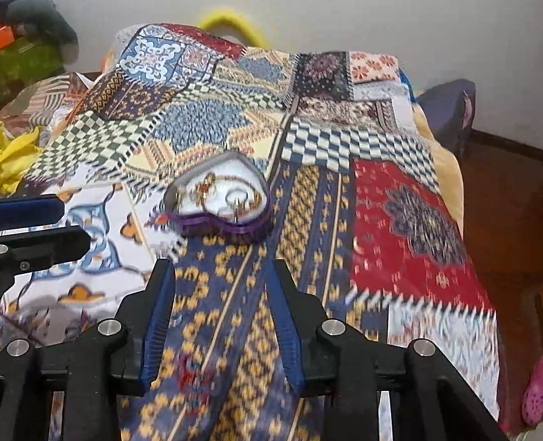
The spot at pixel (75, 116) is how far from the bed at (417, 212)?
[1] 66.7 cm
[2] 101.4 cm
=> [1] 66.7 cm
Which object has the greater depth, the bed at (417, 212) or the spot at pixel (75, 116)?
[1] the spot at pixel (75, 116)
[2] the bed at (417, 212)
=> [1] the spot at pixel (75, 116)
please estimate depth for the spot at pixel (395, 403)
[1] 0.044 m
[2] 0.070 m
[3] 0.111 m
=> [2] 0.070 m
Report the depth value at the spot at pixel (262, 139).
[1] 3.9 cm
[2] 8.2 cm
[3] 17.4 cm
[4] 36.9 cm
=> [4] 36.9 cm
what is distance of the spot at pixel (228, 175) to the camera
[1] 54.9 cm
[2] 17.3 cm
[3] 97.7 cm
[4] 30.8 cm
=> [4] 30.8 cm
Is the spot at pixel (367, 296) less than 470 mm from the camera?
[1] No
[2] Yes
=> [2] Yes
